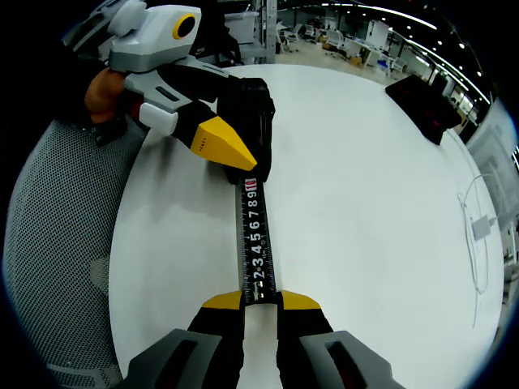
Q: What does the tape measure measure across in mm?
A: 23 mm.
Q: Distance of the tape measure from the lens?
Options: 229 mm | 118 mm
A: 118 mm
